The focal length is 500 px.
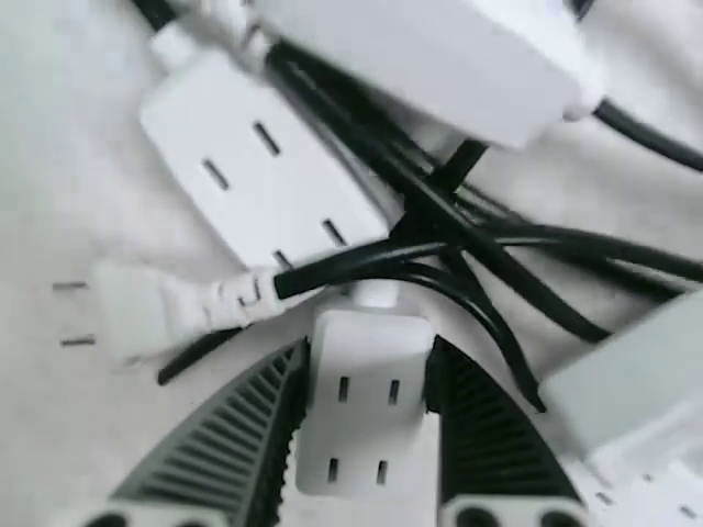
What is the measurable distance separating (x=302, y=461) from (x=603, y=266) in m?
0.091

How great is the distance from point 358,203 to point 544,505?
6.5 cm

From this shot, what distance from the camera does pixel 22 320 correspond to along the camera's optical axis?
12.6cm

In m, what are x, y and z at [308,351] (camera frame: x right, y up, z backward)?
(-0.008, -0.023, -0.123)

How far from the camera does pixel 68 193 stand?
114 mm

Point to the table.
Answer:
(65, 133)

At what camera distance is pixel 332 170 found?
0.344 feet

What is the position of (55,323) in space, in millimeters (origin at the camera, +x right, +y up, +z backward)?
(-72, -17, -127)

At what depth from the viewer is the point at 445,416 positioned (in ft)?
0.327

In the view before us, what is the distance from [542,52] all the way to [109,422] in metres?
0.141

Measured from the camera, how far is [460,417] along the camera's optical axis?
0.099 metres

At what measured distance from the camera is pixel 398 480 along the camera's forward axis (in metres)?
0.126

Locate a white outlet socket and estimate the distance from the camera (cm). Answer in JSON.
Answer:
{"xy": [363, 438], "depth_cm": 12.3}

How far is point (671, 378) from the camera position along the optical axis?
0.116 metres

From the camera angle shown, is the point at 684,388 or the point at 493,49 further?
the point at 684,388

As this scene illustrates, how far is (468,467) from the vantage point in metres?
0.086

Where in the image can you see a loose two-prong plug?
(132,313)

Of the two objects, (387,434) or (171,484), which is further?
(387,434)

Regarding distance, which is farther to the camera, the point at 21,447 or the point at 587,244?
the point at 21,447

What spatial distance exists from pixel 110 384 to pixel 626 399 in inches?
5.16
